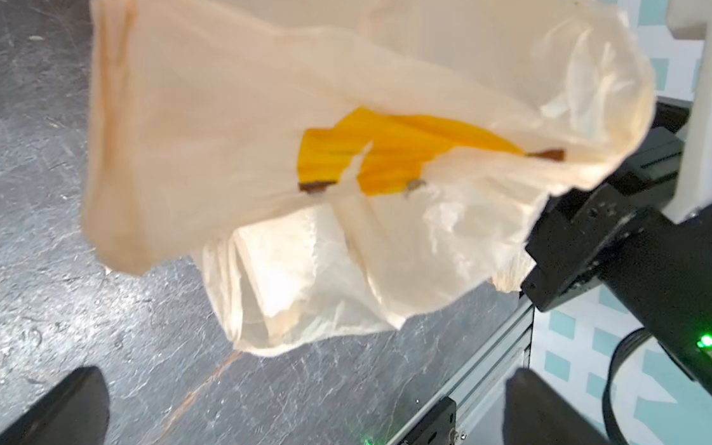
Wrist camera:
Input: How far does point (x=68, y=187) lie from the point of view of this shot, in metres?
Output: ~0.156 metres.
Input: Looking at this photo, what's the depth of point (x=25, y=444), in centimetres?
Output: ~6.9 centimetres.
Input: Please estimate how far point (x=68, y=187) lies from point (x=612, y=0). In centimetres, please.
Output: ~53.2 centimetres.
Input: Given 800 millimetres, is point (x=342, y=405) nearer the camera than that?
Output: Yes.
